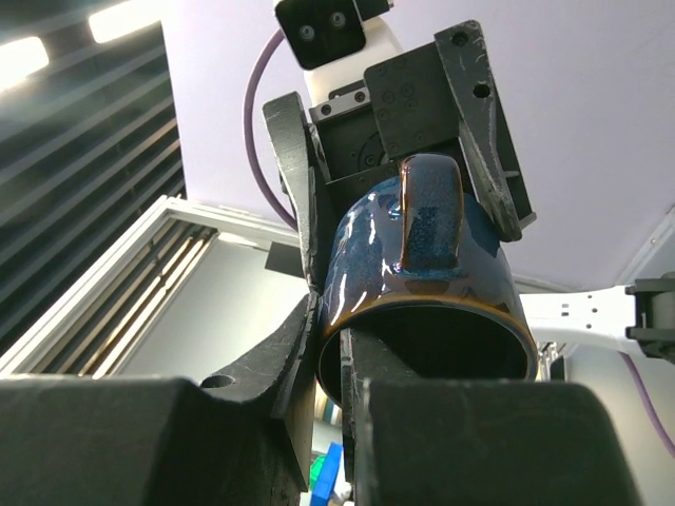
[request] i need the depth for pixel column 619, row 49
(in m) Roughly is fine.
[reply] 0.53 m
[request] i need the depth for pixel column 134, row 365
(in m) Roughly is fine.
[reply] 2.93 m
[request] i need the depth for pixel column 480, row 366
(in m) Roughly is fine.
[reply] 0.14 m
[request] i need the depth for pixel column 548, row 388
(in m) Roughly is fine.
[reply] 0.03 m
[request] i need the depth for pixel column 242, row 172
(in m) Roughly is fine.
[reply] 0.82 m
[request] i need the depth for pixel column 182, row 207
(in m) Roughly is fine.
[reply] 0.88 m
